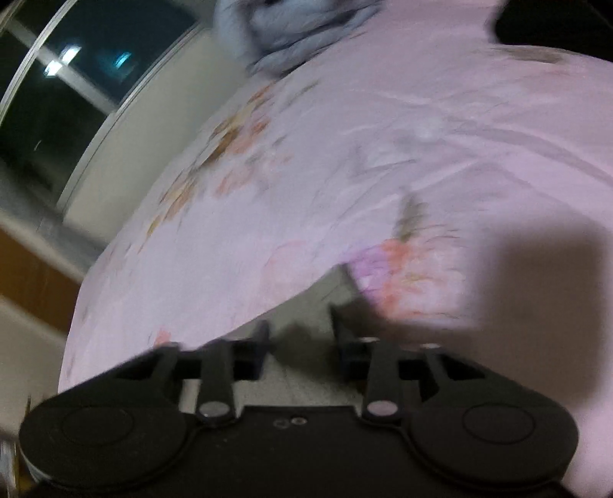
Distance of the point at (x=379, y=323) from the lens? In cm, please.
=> Roughly 17.1 centimetres.
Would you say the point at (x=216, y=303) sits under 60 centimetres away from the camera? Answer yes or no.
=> Yes
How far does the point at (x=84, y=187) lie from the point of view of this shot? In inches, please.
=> The depth is 56.0 inches.
